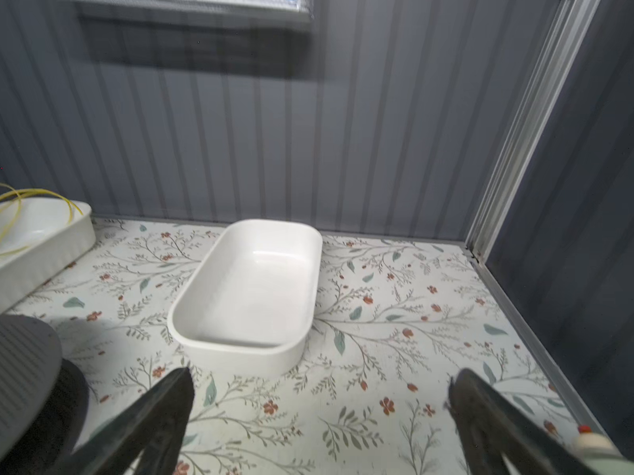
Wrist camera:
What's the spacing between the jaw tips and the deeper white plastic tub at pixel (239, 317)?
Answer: 309 mm.
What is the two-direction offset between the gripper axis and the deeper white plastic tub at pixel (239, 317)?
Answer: 113 mm to the left / 182 mm down.
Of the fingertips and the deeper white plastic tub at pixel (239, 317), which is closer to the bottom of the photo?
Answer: The fingertips.
